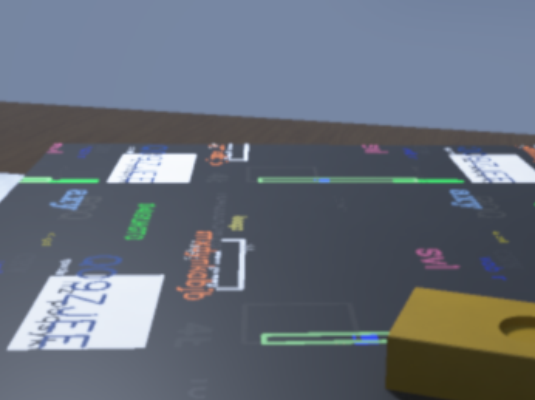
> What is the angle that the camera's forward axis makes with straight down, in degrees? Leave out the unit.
73
